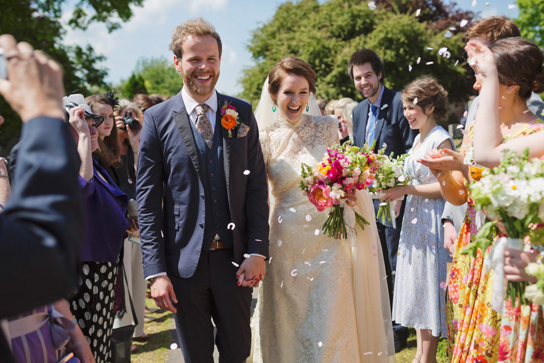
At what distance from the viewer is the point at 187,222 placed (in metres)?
3.06

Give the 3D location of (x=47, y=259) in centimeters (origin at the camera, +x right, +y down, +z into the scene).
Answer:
(-55, 19, 110)

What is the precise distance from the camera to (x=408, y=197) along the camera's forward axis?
4.51 meters

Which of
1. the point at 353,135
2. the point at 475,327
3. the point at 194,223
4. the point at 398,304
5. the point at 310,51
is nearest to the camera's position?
the point at 475,327

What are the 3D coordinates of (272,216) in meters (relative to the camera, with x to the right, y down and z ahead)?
(0.01, 0.30, 3.85)

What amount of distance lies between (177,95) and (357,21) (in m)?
23.4

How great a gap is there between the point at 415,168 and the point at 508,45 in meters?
1.89

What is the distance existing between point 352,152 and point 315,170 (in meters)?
0.34

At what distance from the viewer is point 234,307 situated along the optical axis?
311 centimetres

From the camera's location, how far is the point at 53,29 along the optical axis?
16.4 meters

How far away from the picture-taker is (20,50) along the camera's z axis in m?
1.28

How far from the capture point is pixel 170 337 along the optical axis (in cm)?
560

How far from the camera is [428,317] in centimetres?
412

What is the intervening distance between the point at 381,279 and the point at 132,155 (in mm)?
3548

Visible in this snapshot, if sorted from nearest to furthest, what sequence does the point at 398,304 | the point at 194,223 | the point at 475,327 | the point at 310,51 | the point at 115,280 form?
the point at 475,327 → the point at 194,223 → the point at 115,280 → the point at 398,304 → the point at 310,51

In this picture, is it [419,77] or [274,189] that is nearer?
[274,189]

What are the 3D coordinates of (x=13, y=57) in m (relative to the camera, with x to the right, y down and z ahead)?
(-0.71, -0.34, 1.23)

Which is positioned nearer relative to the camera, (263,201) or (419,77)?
(263,201)

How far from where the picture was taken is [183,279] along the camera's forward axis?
309cm

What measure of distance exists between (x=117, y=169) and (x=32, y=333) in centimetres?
348

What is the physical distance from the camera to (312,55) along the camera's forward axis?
2420 centimetres

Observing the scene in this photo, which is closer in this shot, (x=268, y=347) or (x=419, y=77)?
(x=268, y=347)

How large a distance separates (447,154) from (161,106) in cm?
196
